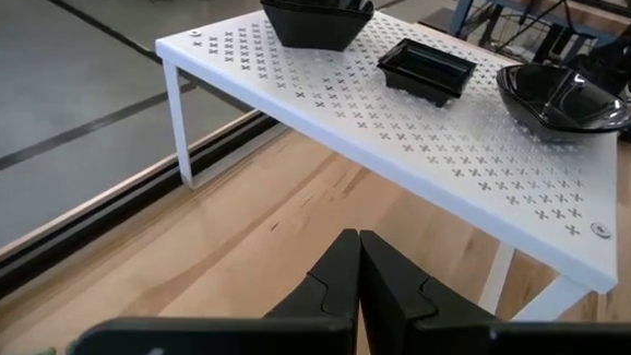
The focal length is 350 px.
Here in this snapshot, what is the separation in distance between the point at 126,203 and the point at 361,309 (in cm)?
29.7

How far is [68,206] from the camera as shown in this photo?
1.337m

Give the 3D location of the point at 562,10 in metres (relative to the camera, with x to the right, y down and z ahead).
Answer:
(0.934, -0.631, 1.300)

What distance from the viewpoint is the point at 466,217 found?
0.602 ft

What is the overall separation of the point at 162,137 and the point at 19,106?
693 mm

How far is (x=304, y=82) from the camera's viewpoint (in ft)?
0.816

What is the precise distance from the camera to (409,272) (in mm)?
75

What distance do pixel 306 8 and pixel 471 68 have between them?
0.427 ft

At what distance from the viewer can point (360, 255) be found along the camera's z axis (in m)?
0.086

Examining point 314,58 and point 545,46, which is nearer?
point 314,58

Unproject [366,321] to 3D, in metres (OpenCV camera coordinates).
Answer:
(0.013, 0.037, 0.089)

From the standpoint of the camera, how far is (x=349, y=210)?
37.4 cm

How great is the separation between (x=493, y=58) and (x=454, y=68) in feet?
0.346

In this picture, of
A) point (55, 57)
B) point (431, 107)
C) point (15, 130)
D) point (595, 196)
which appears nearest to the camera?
point (595, 196)

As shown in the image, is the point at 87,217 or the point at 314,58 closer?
the point at 314,58

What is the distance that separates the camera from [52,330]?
251 mm

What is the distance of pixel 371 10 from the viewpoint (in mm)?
278

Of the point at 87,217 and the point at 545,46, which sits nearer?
the point at 87,217

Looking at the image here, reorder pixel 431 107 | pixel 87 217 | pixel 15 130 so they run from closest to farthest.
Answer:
pixel 431 107
pixel 87 217
pixel 15 130

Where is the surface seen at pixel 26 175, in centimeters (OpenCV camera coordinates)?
(-113.3, -0.8, 142.8)

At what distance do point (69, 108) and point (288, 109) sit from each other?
1.943m

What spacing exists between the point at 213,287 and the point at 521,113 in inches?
10.38

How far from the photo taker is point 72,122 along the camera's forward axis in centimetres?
167.3
